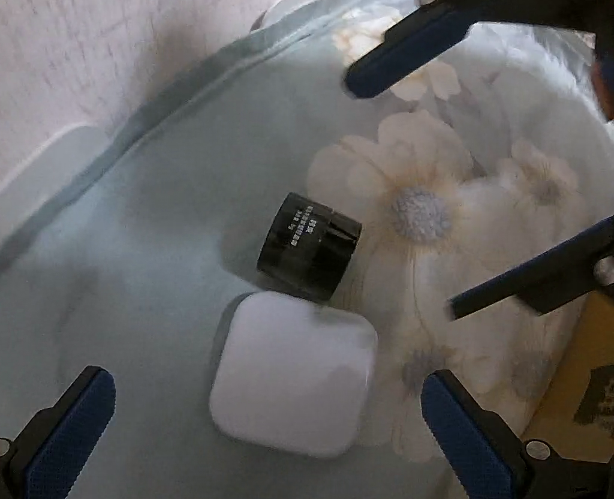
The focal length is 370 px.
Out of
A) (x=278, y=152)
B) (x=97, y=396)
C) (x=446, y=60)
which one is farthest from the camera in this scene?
(x=446, y=60)

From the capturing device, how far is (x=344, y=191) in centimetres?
17.8

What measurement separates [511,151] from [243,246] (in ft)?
0.60

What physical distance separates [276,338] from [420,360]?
6.6 cm

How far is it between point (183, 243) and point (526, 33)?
371 millimetres

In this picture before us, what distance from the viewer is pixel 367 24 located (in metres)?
0.22

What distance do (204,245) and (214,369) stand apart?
0.176 ft

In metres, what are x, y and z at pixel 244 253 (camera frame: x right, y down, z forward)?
(-0.027, 0.002, 0.158)

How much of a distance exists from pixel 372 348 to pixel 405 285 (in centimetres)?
3.3

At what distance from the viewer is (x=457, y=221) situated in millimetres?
184

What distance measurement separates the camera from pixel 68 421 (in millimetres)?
69

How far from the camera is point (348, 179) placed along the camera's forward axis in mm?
181

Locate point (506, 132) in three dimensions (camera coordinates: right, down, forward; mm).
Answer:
(139, -81, 218)

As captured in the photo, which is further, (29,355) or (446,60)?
(446,60)

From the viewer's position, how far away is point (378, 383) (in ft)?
0.49

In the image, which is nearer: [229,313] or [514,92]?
[229,313]

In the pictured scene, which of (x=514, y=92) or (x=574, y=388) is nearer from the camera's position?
(x=574, y=388)

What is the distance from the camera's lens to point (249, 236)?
161 millimetres

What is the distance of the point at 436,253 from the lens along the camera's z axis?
17.5 cm

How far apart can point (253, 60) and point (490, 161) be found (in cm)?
15.4

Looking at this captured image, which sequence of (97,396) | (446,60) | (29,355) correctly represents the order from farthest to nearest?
1. (446,60)
2. (29,355)
3. (97,396)

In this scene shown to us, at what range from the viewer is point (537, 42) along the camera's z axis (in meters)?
0.27

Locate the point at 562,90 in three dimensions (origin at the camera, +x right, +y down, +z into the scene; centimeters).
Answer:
(24.0, -15.0, 25.8)
